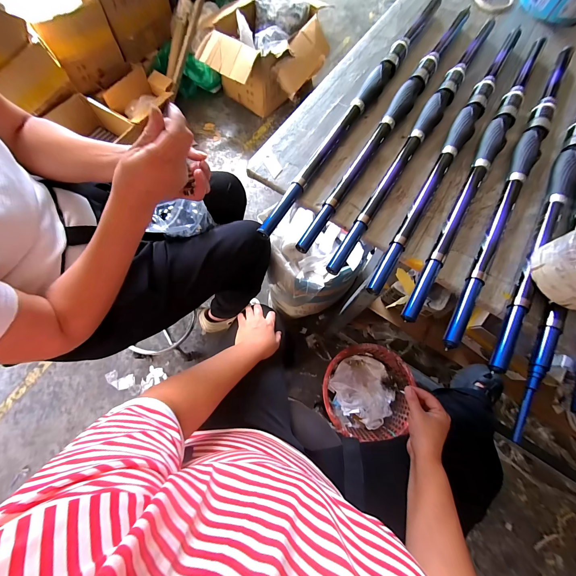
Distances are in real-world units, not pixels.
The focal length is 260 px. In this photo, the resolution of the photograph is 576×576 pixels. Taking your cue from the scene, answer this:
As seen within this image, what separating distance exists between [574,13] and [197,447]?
1010 mm

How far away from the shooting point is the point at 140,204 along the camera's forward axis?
1.079 ft

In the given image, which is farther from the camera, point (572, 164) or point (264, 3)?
point (264, 3)

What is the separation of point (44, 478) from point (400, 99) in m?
0.577

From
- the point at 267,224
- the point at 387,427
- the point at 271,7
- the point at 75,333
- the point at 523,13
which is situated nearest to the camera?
the point at 267,224

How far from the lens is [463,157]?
1.267 ft

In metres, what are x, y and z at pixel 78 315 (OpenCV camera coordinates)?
(-0.274, 0.036, 0.337)

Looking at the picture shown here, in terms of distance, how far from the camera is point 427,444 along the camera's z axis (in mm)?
411

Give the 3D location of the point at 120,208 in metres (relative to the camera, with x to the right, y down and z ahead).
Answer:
(-0.206, -0.098, 0.317)

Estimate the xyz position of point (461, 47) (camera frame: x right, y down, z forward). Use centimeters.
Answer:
(32.7, -45.1, 48.4)

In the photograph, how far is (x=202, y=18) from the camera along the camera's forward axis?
138.0 centimetres

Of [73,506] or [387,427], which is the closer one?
[73,506]

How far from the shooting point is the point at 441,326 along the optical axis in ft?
3.032

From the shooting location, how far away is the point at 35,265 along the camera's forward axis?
354 millimetres

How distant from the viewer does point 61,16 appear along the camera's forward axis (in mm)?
1052

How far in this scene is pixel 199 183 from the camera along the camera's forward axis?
0.392 metres

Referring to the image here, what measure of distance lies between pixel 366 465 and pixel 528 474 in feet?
3.163

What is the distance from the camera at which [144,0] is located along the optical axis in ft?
4.165

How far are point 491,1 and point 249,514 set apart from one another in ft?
3.065

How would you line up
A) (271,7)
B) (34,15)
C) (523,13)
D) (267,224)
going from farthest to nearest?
(271,7) > (34,15) > (523,13) > (267,224)

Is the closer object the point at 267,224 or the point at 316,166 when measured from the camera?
the point at 267,224

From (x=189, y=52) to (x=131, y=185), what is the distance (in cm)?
159.7

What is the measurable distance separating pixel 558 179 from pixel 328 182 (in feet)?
1.024
